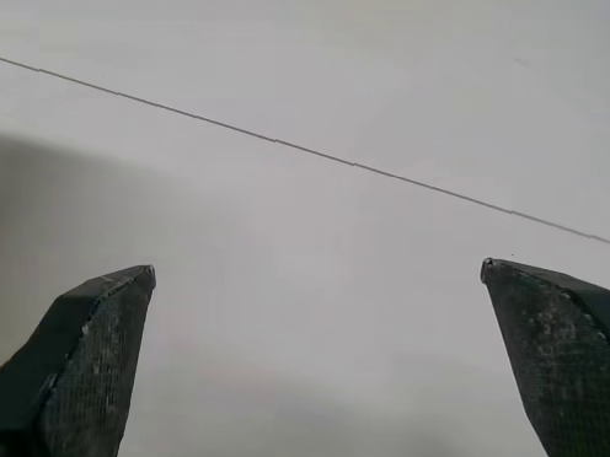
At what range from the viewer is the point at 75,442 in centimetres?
6.2

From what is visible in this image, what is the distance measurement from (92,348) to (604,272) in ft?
0.715

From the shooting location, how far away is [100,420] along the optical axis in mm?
71

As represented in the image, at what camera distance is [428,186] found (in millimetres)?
239

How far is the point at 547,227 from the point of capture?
0.760ft

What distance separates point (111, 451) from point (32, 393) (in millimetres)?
24

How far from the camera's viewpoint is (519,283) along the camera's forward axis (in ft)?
0.302

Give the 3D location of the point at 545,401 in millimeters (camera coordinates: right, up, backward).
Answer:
(40, -29, -83)

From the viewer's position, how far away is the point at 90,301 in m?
0.073

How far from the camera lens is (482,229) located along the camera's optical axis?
22.3 centimetres

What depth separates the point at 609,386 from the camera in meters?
0.069

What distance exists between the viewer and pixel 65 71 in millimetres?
257

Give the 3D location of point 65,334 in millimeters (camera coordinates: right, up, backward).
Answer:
(-34, -15, -65)

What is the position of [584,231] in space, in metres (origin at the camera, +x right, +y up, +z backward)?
(0.130, -0.002, -0.234)

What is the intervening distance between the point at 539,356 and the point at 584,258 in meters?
0.159

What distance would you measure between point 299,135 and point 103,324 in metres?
0.190
